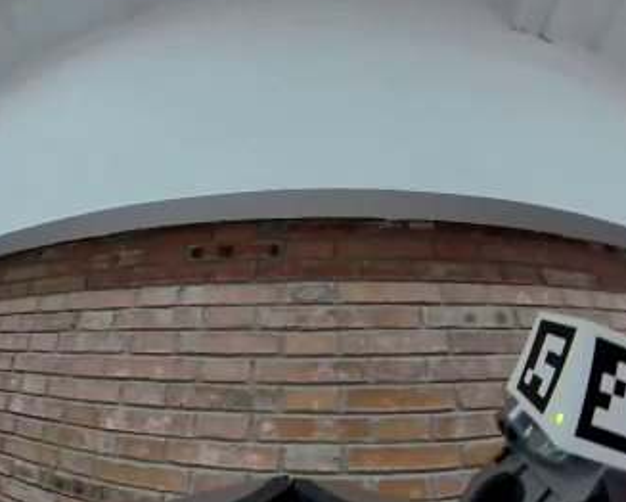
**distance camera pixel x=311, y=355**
56.5 centimetres

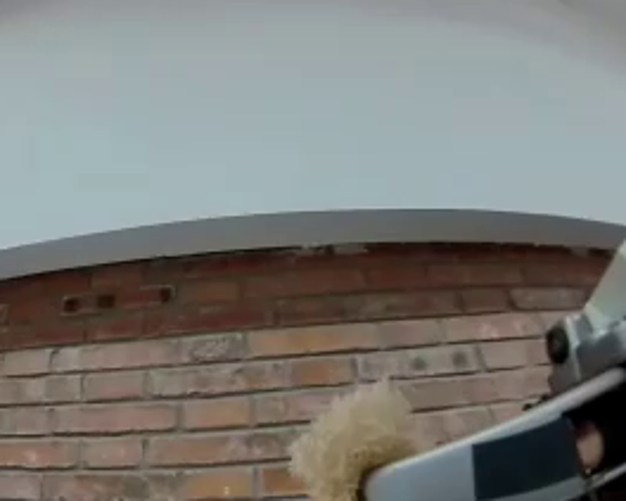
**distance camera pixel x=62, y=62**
86.9 centimetres

